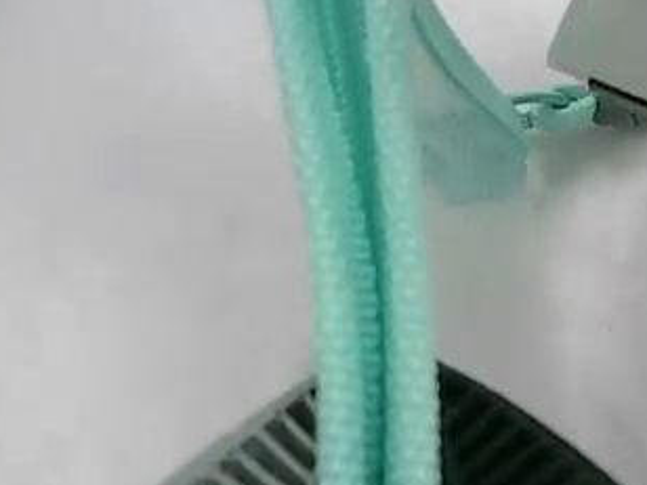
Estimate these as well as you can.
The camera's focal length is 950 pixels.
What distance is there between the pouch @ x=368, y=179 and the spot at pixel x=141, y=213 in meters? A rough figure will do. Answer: distance from the pouch @ x=368, y=179 to the spot at pixel x=141, y=213 is roughly 0.15 m
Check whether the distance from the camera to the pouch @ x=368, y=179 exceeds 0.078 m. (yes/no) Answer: Yes.
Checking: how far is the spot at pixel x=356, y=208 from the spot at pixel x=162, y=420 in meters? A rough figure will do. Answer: A string stretched from the spot at pixel x=356, y=208 to the spot at pixel x=162, y=420 would measure 0.13 m.
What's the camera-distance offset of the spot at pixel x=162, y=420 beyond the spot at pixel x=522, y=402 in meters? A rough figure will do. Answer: Measured from the camera, the spot at pixel x=162, y=420 sits behind the spot at pixel x=522, y=402 by 0.04 m.
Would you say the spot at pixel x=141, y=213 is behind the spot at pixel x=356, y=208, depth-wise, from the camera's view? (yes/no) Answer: Yes.
